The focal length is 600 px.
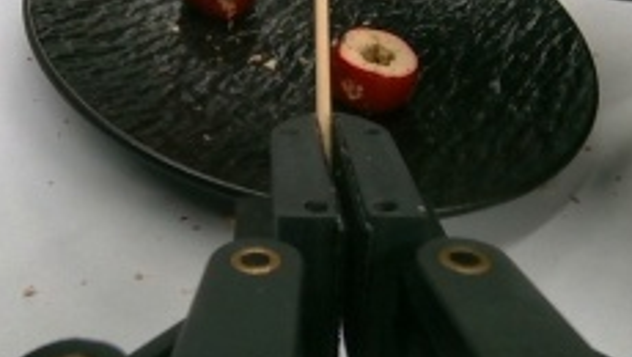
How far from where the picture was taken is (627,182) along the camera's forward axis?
0.718 ft

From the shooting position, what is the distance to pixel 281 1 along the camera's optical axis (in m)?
0.24

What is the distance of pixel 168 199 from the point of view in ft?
0.57

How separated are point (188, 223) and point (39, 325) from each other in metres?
0.05

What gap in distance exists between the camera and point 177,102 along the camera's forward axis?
0.590 ft

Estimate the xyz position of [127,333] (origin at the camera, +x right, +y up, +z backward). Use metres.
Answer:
(-0.046, -0.038, -0.144)

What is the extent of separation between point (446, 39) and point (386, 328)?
0.18 metres

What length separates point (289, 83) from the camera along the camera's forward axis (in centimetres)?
20.4

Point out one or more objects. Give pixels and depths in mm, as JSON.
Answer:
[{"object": "round black plate", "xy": [136, 37], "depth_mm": 198}]

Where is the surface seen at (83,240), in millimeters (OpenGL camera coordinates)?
(-63, -17, -158)

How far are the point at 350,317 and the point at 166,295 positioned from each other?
8.3 centimetres

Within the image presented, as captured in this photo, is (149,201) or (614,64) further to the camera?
(614,64)

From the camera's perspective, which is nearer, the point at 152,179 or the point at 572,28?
the point at 152,179

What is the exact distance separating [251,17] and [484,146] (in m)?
0.10

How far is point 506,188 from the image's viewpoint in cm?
17.3

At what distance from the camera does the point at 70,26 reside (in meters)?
0.18

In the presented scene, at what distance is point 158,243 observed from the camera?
0.16 meters

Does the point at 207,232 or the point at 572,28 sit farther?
the point at 572,28
